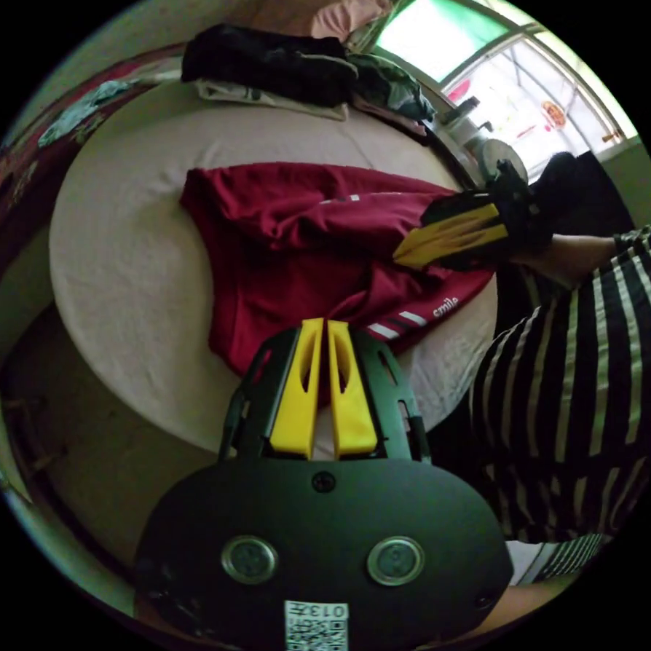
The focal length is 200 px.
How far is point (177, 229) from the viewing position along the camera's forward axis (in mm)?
183

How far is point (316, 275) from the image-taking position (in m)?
0.238

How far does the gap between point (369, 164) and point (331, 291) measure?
34.7cm

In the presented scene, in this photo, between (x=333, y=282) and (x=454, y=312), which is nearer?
(x=333, y=282)

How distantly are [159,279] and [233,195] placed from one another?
13.0 centimetres

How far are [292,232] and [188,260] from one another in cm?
11.9

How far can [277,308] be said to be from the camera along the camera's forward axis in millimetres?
213

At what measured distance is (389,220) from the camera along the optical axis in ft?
0.847

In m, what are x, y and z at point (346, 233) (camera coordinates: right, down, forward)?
(0.025, -0.112, 0.234)

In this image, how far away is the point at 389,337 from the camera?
240mm

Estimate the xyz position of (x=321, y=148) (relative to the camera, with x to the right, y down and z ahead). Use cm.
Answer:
(-0.9, -34.7, 31.1)

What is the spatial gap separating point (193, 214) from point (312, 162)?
0.232 m

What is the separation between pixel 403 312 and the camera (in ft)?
0.895

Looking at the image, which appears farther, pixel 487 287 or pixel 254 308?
pixel 487 287

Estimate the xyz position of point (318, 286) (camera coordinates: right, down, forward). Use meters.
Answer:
(-0.008, -0.046, 0.238)

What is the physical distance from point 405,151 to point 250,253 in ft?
2.048

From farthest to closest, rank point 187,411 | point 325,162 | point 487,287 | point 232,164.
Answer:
point 487,287 > point 325,162 > point 232,164 > point 187,411

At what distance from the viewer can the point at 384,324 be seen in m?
0.250

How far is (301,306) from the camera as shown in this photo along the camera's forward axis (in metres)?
0.224

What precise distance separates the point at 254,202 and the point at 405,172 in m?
0.436

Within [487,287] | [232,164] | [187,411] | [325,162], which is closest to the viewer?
[187,411]

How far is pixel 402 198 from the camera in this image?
309 millimetres

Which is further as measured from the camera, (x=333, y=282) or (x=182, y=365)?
(x=333, y=282)
